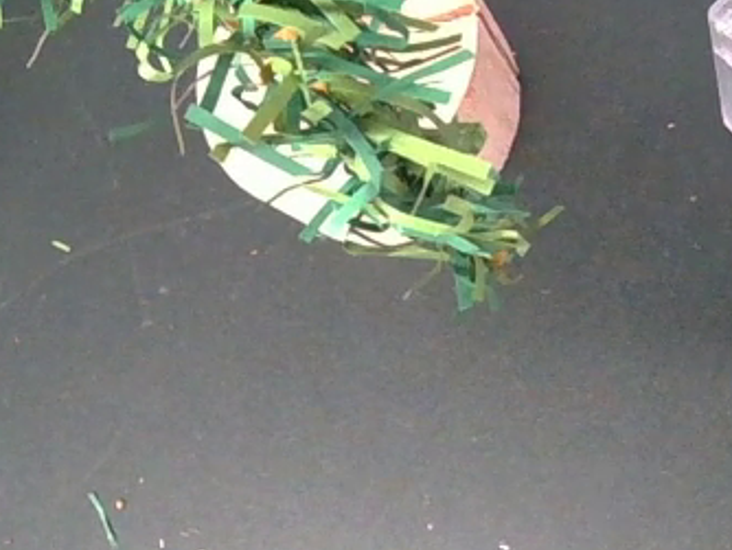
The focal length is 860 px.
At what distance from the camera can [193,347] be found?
32.5cm

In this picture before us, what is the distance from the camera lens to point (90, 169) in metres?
0.363

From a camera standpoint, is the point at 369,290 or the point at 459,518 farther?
the point at 369,290

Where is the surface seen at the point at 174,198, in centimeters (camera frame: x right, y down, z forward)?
(-7.4, -2.9, 34.2)

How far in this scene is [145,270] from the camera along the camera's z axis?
341 millimetres

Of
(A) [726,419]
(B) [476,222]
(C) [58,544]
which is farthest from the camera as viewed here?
(C) [58,544]

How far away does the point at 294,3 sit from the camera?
4.09 inches

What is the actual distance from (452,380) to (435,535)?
2.01 inches

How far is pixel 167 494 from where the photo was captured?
0.317 metres

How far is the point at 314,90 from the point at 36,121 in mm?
315

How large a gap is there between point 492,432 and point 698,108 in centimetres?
12.0

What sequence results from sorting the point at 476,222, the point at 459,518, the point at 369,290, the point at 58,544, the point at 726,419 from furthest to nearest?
the point at 58,544
the point at 369,290
the point at 459,518
the point at 726,419
the point at 476,222

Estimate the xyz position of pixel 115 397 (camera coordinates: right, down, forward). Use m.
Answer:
(-0.097, 0.048, 0.336)

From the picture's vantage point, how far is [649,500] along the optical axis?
248 millimetres

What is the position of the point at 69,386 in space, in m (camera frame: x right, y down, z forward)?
(-0.119, 0.045, 0.346)

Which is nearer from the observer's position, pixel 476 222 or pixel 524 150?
pixel 476 222

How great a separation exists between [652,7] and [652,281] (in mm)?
90

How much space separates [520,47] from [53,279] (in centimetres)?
20.7

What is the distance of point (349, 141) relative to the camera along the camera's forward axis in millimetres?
95

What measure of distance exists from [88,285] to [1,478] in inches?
3.46

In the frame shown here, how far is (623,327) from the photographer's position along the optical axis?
0.262 m

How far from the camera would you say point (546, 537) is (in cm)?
25.8

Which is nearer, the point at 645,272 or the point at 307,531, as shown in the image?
the point at 645,272
